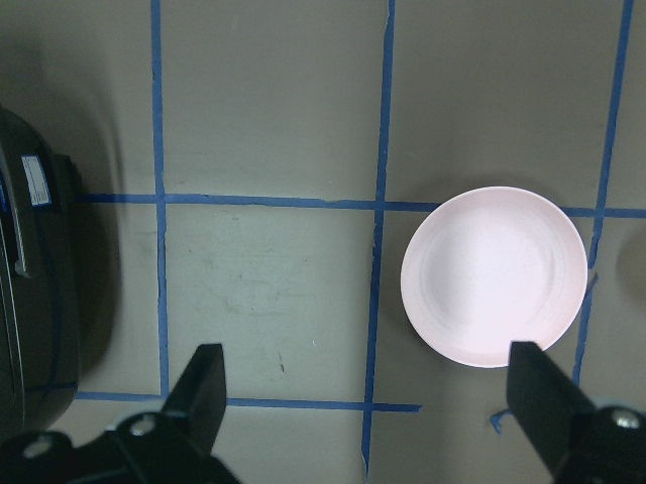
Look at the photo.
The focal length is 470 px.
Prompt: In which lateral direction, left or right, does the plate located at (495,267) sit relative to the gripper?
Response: right

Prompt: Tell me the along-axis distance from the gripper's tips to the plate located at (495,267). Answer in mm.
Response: around 356 mm

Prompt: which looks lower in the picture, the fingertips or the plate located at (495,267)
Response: the fingertips

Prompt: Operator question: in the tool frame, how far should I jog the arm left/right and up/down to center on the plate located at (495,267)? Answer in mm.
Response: right: 160 mm, down: 65 mm

